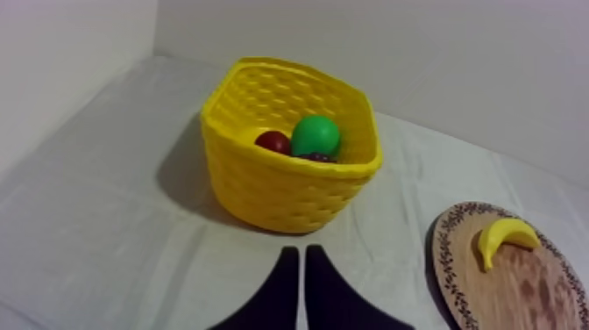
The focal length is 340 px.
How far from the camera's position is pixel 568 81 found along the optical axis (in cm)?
56.4

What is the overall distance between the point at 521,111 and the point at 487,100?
0.096m

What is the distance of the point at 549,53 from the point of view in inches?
21.37

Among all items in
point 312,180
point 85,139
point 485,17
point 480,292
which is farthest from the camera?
point 485,17

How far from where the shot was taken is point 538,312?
32.5 centimetres

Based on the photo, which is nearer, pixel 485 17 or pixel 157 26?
pixel 485 17

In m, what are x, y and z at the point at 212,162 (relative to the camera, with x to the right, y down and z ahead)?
(-0.076, -0.005, 0.312)

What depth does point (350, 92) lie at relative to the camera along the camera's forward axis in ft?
1.462

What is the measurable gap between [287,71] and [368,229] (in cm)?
23.7

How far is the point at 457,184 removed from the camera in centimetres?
52.3

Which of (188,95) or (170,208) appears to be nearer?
(170,208)

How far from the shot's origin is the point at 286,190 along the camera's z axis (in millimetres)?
297

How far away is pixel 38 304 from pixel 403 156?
54.9 centimetres

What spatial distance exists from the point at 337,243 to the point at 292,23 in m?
0.429

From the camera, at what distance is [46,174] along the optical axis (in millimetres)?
330

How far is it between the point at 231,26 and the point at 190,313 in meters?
0.535

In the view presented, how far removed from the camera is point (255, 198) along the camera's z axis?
1.024 ft

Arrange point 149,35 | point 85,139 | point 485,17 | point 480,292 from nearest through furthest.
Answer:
point 480,292
point 85,139
point 485,17
point 149,35

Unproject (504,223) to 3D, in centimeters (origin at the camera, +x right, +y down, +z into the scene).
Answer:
(30.2, 7.9, 41.5)

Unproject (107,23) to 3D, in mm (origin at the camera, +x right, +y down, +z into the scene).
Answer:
(-302, -234, 452)

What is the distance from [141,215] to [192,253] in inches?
2.86

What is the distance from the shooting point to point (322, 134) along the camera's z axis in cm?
41.7

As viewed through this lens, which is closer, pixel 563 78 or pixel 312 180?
pixel 312 180
